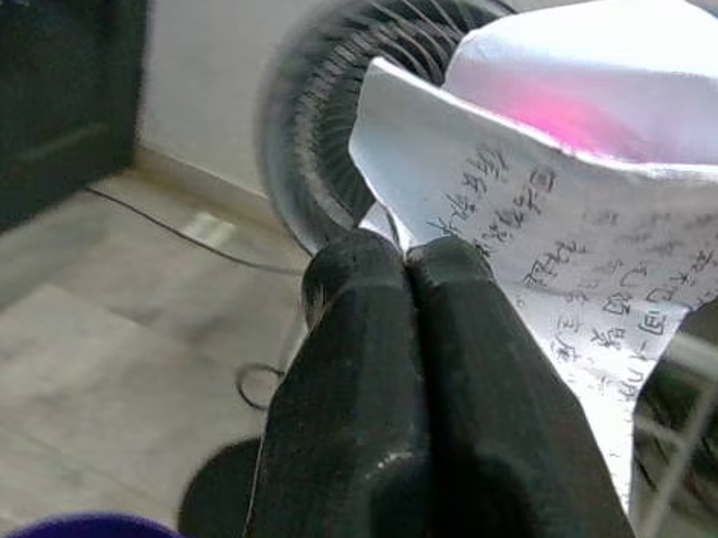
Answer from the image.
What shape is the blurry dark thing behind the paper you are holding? Round
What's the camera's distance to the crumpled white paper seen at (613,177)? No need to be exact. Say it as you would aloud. ten centimetres
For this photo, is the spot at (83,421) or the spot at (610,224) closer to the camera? the spot at (610,224)
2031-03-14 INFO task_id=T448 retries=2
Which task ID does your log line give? T448
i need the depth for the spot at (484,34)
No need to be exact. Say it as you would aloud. eleven centimetres
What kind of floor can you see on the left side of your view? A light grey tiled floor
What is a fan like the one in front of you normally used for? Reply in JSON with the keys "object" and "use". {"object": "fan", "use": "moving air to cool people or a room"}
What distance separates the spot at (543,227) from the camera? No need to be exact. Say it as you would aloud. eleven centimetres
